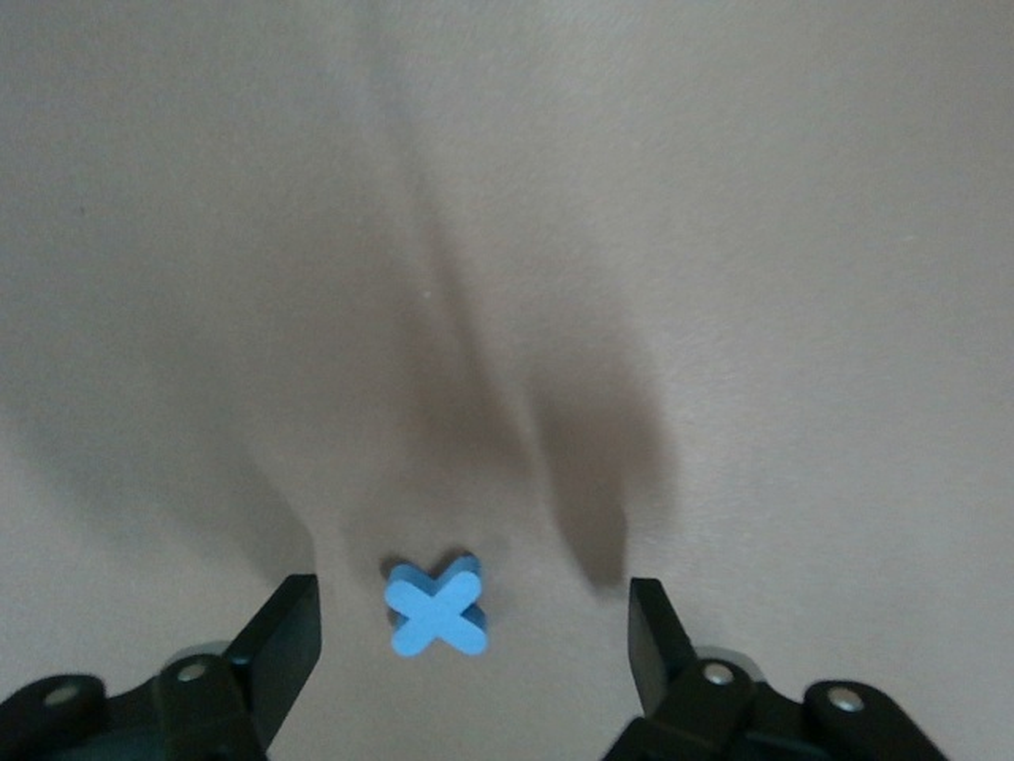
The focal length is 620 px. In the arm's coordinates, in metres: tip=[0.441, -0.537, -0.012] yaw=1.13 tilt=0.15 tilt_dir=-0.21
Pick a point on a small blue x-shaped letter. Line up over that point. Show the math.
Small blue x-shaped letter: pixel (434, 609)
Going straight down, the gripper lands at: (473, 619)
Offset right in the picture ≈ -0.008 m
Offset up in the picture ≈ 0.010 m
Picture right, in the arm's axes = (cos(yaw), sin(yaw)) = (cos(1.13), sin(1.13)) = (0.427, 0.904)
Picture up, in the arm's axes = (-sin(yaw), cos(yaw)) = (-0.904, 0.427)
Move = offset right × picture right + offset up × picture up = -0.008 × (0.427, 0.904) + 0.010 × (-0.904, 0.427) = (-0.012, -0.003) m
Target = tip + move = (0.441, -0.537) + (-0.012, -0.003) = (0.429, -0.540) m
Length of the move = √((-0.012)² + (-0.003)²) = 0.012 m
Lined up to begin with (within 0.02 m)? 0.012 < 0.02, so yes
